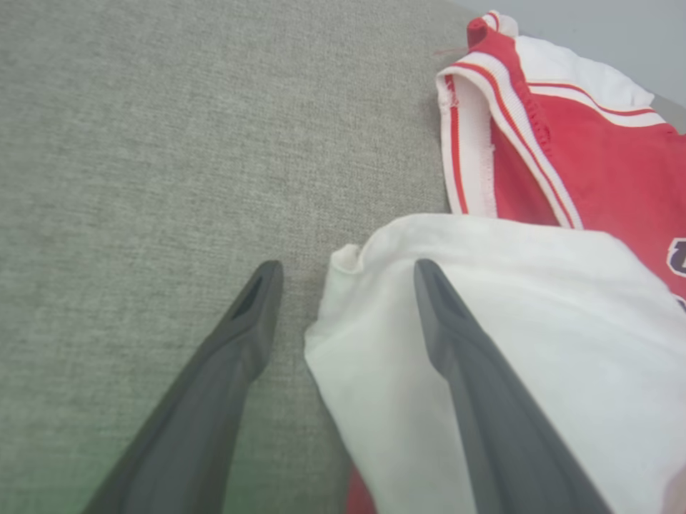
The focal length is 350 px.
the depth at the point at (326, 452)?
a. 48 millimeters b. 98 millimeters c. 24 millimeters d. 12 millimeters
b. 98 millimeters
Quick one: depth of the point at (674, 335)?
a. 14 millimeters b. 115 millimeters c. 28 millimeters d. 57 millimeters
b. 115 millimeters
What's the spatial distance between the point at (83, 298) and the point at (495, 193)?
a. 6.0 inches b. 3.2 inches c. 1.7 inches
a. 6.0 inches
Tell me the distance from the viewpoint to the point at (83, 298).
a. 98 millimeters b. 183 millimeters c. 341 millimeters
a. 98 millimeters
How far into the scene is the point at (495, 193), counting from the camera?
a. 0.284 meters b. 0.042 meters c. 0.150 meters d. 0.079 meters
c. 0.150 meters
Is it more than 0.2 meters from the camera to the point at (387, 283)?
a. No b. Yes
a. No
